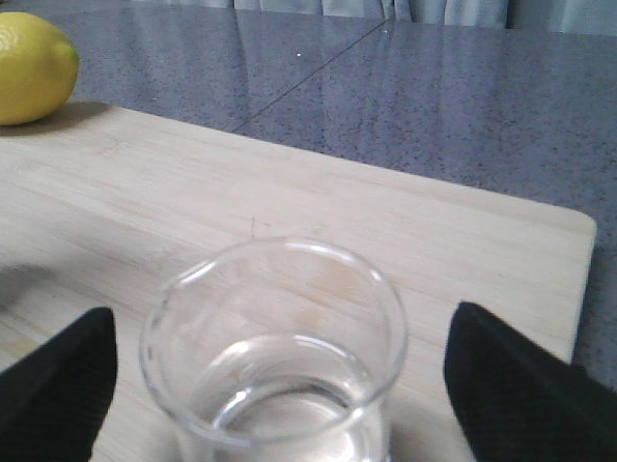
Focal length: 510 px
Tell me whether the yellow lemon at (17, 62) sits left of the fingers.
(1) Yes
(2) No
(1) Yes
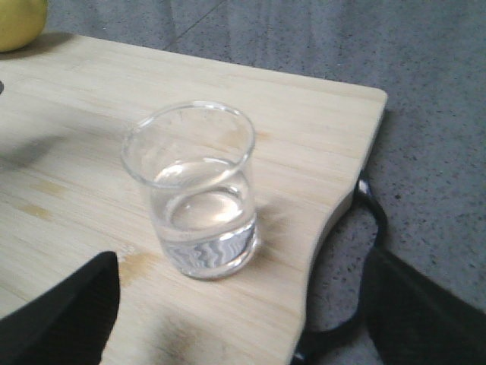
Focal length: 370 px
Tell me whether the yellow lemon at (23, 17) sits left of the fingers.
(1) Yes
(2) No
(1) Yes
